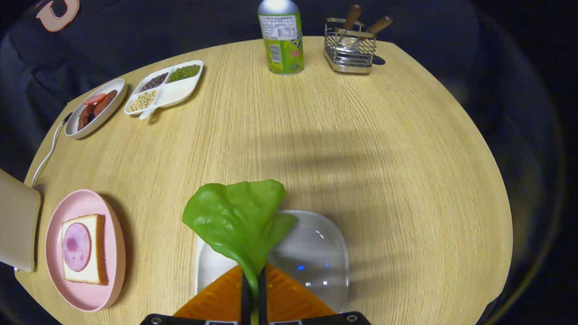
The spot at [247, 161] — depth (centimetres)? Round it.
approx. 25 centimetres
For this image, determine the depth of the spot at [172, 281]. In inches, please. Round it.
approx. 7 inches
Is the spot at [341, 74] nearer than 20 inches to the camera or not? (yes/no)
yes
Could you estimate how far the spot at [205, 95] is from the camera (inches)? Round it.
approx. 13 inches
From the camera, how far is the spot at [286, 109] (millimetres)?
approx. 296 millimetres
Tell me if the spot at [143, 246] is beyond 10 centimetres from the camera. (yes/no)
yes
